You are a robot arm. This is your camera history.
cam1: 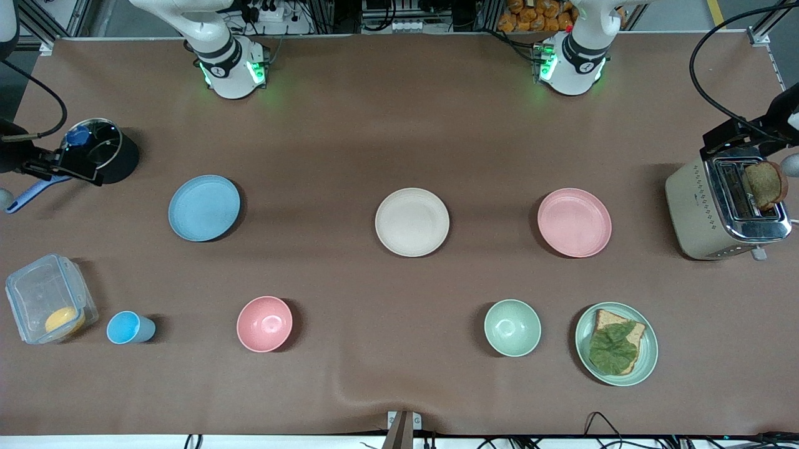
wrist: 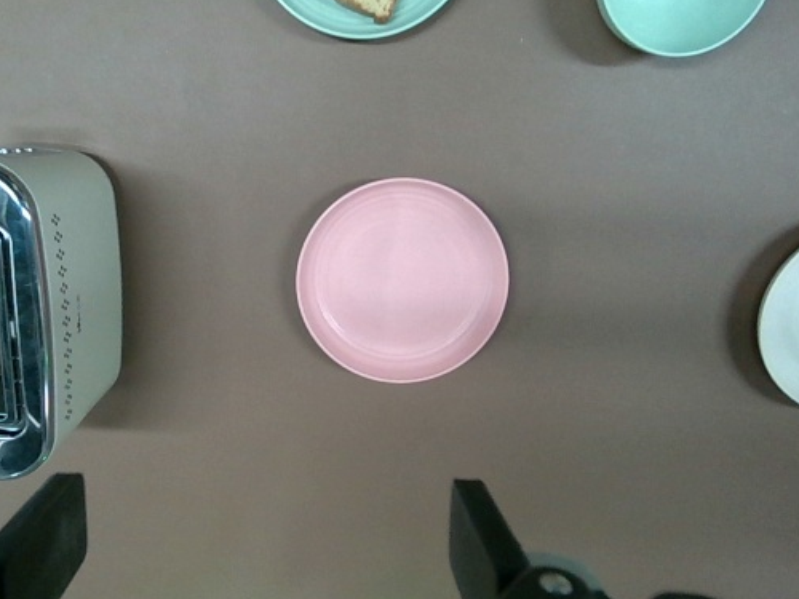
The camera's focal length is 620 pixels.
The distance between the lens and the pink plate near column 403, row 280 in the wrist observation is 60 cm.
